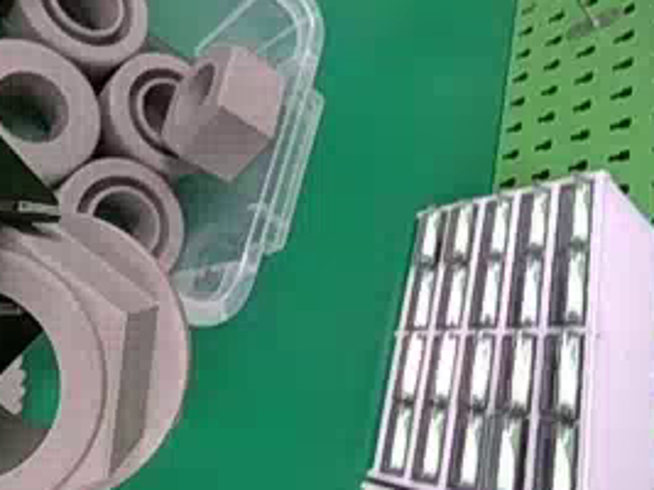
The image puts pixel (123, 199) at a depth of three hundred ninety-one millimetres.
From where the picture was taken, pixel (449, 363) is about five hundred sixty-nine millimetres away.
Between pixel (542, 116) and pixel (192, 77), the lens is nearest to pixel (192, 77).
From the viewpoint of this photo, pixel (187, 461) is four hundred thirty-eight millimetres away.
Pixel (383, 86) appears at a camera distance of six hundred ninety-nine millimetres.
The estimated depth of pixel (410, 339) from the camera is six hundred twenty-five millimetres.
